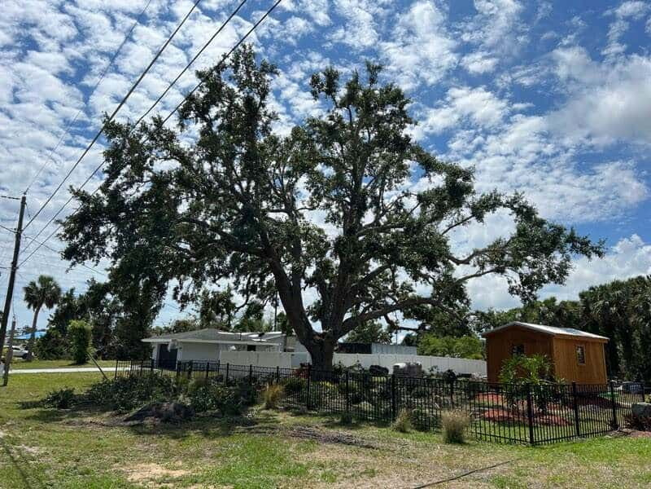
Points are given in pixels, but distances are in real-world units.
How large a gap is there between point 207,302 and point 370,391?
14655mm

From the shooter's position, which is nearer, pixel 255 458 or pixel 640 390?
pixel 255 458

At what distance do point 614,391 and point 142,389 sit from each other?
16.5 m

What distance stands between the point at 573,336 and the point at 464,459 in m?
15.1

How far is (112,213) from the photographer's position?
21781 millimetres

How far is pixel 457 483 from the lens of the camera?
8.08 meters

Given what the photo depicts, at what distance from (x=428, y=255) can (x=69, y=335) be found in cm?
4060

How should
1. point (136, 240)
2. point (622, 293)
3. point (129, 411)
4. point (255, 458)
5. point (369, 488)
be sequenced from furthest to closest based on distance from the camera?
1. point (622, 293)
2. point (136, 240)
3. point (129, 411)
4. point (255, 458)
5. point (369, 488)

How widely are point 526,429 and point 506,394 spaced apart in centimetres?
195

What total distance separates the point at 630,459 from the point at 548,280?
14.9 m

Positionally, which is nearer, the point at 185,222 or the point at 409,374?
the point at 185,222

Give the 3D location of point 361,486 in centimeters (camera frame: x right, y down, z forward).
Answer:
(56, 376, 800)

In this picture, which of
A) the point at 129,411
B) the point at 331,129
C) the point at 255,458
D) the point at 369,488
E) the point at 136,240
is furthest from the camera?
the point at 331,129

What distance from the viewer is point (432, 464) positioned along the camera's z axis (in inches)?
374

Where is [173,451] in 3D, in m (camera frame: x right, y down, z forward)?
(-3.18, 4.32, 10.80)

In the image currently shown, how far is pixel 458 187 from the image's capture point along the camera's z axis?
935 inches

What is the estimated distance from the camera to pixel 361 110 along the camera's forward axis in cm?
2569

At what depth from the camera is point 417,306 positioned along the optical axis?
28.4m

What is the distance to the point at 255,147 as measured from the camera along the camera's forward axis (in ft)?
74.4

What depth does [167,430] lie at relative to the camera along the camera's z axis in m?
13.5

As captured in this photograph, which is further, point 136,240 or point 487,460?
point 136,240

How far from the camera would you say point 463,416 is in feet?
40.4

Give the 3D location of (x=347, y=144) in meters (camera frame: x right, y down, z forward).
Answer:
(1.15, -5.13, 26.50)
